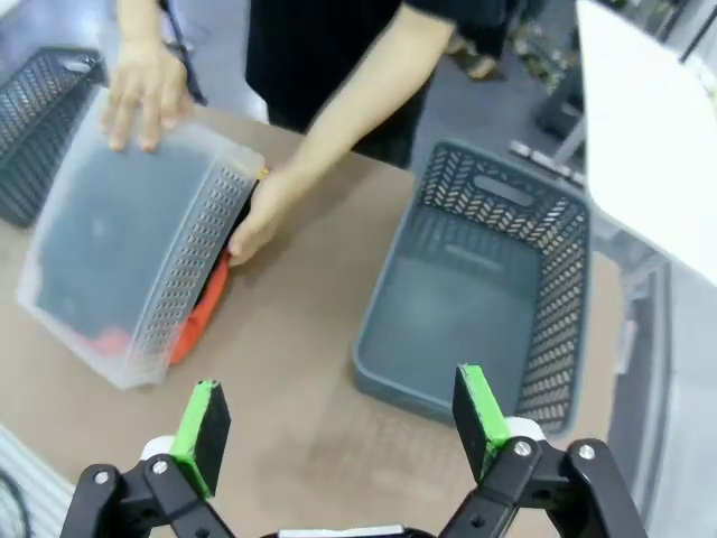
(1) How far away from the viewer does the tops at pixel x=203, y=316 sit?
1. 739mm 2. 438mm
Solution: 2.
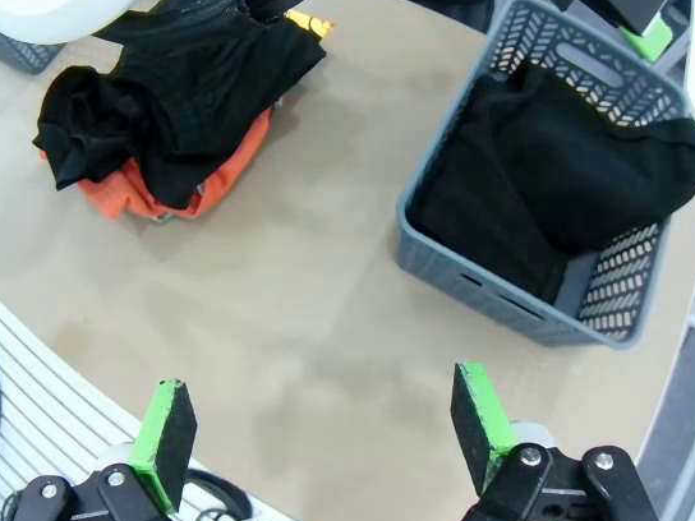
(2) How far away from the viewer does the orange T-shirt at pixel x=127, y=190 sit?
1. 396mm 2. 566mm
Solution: 1.
